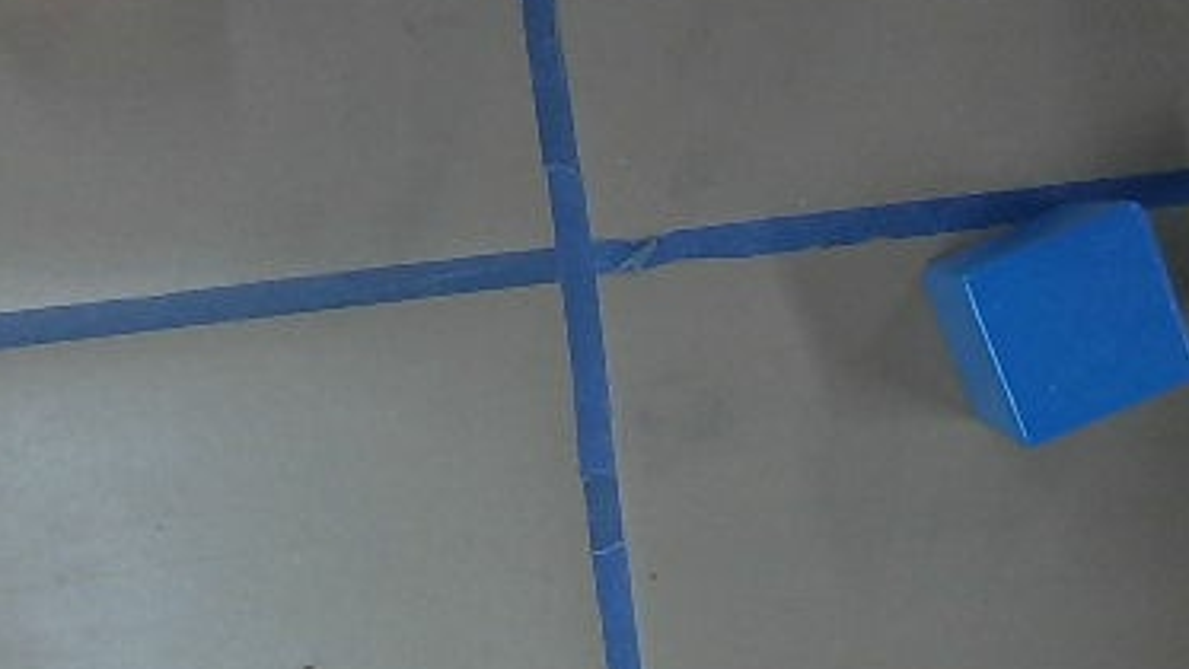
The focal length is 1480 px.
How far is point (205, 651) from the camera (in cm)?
44.0
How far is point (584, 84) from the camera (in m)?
0.41
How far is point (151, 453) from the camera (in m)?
0.43
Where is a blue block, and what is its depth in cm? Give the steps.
Pixel: (1059, 313)
Edges: (1026, 227), (1102, 416)
Size in pixels = sqrt((1102 - 1026)**2 + (416 - 227)**2) = 204 px
Actual size ~ 5.3 cm
Depth = focal length * actual size / size in pixels = 1480 * 5.3 / 204 = 38.5 cm
